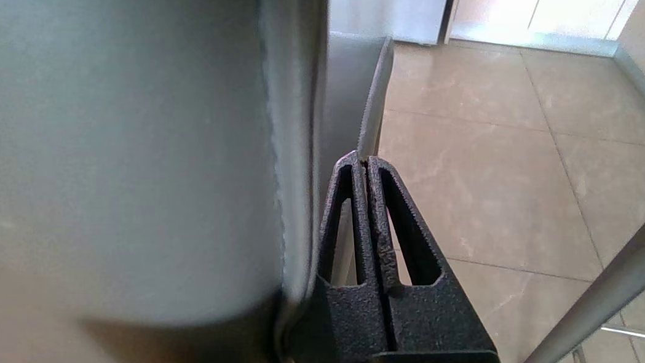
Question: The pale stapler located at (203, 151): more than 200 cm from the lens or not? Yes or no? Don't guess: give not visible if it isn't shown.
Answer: not visible

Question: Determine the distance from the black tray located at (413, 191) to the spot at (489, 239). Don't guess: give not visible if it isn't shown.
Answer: not visible

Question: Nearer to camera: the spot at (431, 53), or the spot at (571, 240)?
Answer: The spot at (571, 240).

